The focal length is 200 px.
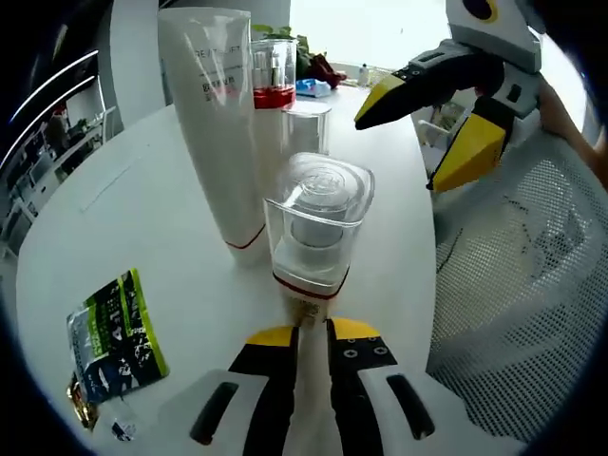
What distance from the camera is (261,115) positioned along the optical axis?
11.0cm

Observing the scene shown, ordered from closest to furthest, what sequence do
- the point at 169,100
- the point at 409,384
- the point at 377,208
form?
the point at 409,384 → the point at 377,208 → the point at 169,100

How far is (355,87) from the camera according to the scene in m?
0.932

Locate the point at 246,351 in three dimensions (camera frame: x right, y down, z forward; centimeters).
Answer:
(-2.7, 5.3, 7.2)

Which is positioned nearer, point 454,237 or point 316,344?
point 316,344

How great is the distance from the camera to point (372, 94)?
0.108 meters

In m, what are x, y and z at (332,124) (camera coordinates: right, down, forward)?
(0.054, -0.234, 0.413)

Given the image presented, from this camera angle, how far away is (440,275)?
17.4 cm

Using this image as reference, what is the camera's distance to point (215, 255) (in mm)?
176

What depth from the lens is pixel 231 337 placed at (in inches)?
5.03

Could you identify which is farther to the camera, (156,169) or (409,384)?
(156,169)

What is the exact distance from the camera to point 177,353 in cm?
11.0

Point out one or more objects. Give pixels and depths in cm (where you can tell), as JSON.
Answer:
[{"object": "tall white tube", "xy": [217, 123], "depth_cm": 7.9}, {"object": "white table", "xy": [142, 218], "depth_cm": 20.3}, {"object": "clear-capped pump bottle", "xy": [313, 228]}]

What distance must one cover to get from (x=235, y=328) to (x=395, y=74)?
0.222 metres

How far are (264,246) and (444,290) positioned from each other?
0.177m

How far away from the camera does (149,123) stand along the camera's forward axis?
527 millimetres

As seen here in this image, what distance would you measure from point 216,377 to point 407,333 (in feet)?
0.470

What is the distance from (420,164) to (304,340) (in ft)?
1.133
